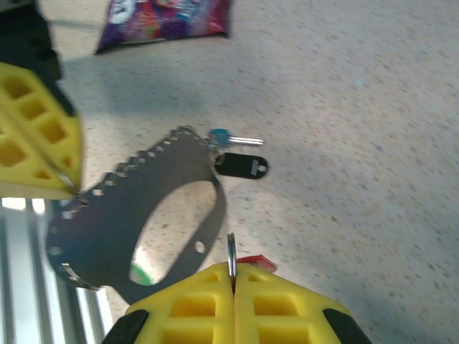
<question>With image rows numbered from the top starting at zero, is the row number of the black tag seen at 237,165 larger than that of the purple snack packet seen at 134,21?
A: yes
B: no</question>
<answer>A</answer>
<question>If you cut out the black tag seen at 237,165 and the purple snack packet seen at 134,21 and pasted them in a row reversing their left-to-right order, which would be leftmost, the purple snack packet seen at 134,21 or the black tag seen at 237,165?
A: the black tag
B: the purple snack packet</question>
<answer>A</answer>
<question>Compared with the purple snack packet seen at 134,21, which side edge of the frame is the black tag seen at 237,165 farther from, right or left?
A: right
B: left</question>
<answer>B</answer>
